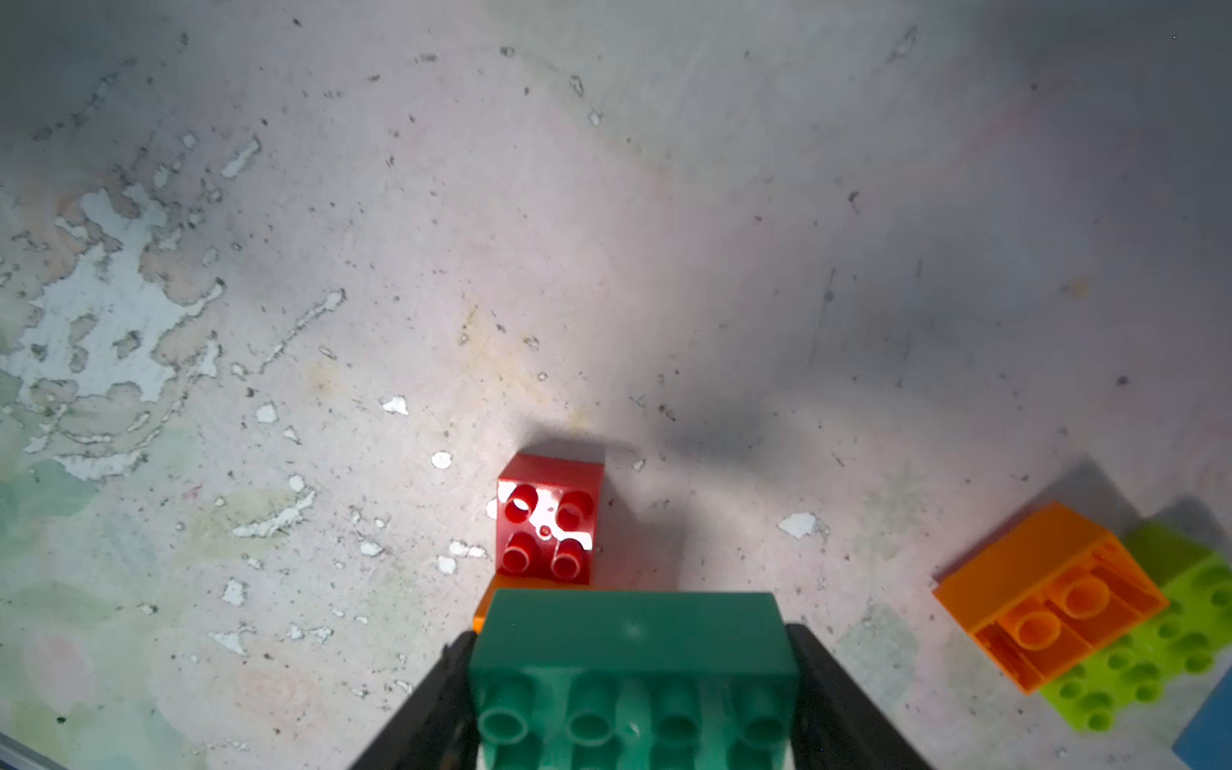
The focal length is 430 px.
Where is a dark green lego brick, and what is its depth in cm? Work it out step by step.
Pixel: (613, 680)
Edge pixels: (470, 679), (797, 679)
Span in the image = 797 - 470 = 327 px
True span ~ 5.9 cm
Depth = focal length * true span / span in the image = 430 * 5.9 / 327 = 7.8 cm
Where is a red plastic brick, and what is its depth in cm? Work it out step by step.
Pixel: (545, 487)
Edge pixels: (497, 512), (595, 524)
Span in the image = sqrt((595 - 497)**2 + (524 - 512)**2) = 99 px
True span ~ 3.0 cm
Depth = focal length * true span / span in the image = 430 * 3.0 / 99 = 13.0 cm
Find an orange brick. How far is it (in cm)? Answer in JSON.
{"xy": [1054, 591], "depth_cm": 13.1}
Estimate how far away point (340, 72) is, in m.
0.13
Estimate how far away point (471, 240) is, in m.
0.14
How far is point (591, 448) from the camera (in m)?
0.15
